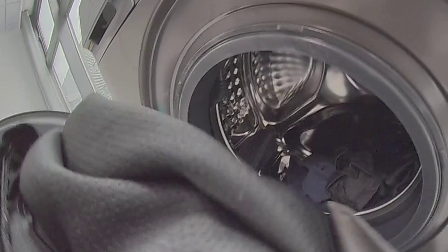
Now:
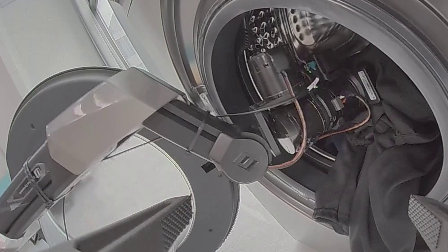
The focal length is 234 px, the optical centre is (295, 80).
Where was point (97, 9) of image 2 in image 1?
[53, 65]
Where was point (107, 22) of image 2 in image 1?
[61, 79]
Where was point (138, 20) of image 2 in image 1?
[111, 68]
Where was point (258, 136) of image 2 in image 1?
moved
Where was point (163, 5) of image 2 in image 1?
[142, 53]
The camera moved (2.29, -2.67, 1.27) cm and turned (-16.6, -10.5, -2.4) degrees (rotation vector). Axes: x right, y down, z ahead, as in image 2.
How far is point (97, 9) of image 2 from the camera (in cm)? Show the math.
Match in image 1: (53, 65)
Lens distortion: too large to triangulate
Depth ≈ 268.0 cm
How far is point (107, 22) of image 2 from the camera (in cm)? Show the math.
Match in image 1: (61, 79)
Lens distortion: too large to triangulate
Depth ≈ 269.7 cm
